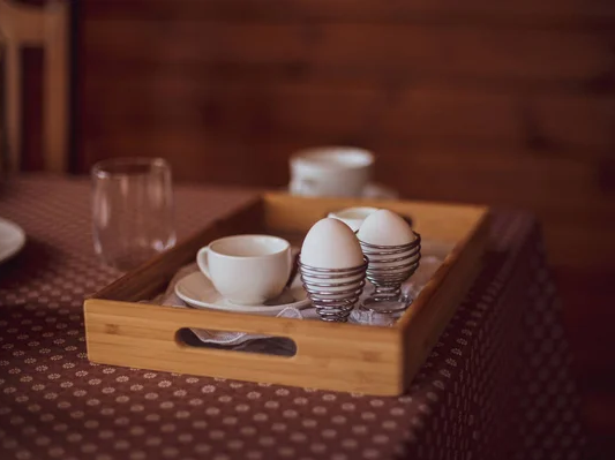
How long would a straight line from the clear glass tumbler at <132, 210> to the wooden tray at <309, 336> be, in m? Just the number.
0.4
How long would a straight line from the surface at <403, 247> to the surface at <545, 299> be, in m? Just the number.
0.4
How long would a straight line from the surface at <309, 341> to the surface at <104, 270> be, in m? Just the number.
0.4
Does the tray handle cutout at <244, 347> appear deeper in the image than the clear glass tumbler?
no
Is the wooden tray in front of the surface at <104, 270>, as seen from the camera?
yes
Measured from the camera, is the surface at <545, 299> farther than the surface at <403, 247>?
yes
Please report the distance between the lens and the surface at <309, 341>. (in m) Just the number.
1.1
